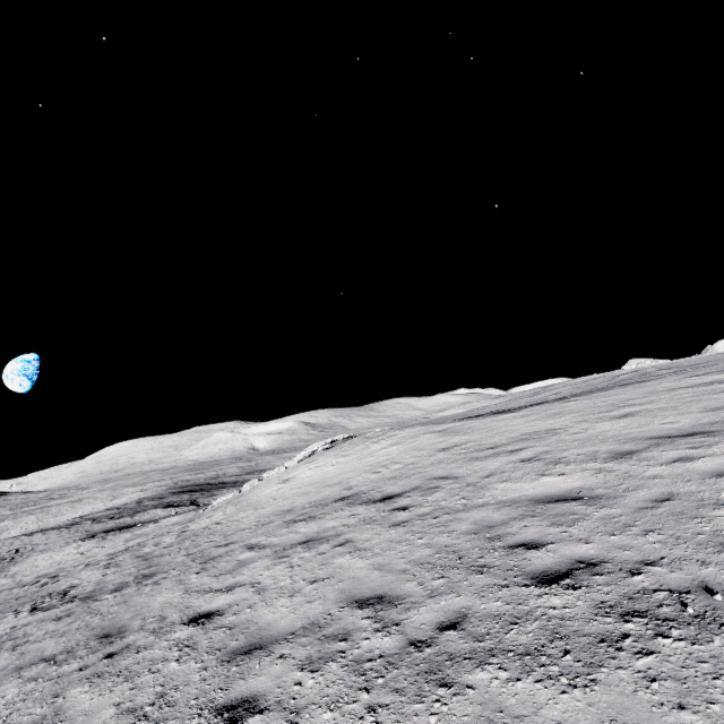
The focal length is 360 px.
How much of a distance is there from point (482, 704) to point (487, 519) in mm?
4200

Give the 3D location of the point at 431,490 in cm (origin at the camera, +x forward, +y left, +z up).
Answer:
(967, -186, -343)

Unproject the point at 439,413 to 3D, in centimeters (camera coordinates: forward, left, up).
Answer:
(3756, -804, -534)

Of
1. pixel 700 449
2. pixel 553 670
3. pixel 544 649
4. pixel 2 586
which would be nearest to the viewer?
pixel 553 670

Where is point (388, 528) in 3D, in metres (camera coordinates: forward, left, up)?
(7.89, -0.58, -3.64)

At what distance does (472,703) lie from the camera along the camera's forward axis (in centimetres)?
290

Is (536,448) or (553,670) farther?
(536,448)

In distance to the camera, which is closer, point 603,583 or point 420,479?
point 603,583

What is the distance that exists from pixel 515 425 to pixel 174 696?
12.6 meters

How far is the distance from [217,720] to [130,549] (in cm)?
1871

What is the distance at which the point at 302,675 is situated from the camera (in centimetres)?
390

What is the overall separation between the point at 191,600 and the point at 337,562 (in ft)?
10.9

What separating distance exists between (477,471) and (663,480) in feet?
14.2

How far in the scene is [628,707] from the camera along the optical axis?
8.20ft

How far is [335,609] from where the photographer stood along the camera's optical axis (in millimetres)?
5129

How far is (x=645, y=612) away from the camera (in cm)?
337

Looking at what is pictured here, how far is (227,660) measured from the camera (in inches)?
185

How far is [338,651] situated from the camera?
4.14 metres

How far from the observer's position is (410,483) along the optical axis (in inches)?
428

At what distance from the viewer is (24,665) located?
22.7 ft

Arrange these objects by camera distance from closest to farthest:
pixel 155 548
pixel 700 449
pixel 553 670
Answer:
pixel 553 670 < pixel 700 449 < pixel 155 548

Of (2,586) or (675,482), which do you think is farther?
(2,586)

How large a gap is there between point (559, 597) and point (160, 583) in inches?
387
